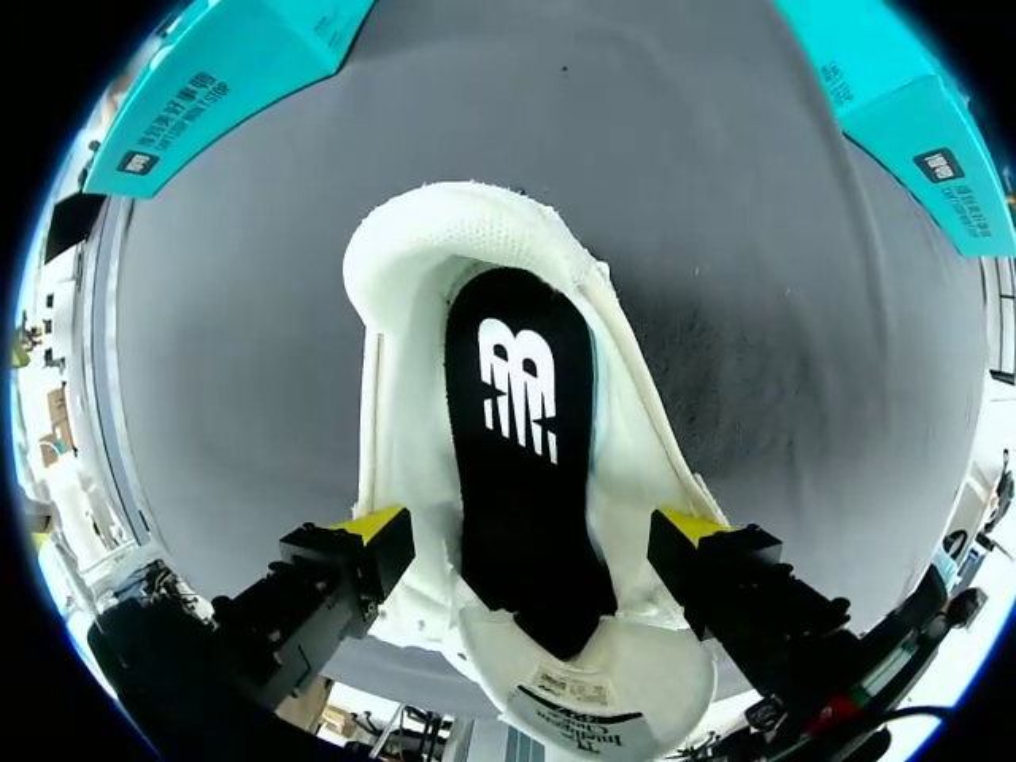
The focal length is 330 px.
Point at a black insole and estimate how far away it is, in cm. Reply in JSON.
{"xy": [519, 372], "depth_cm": 12.4}
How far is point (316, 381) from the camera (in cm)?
17.3
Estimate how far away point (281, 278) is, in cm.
16.0
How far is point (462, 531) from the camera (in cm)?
14.6
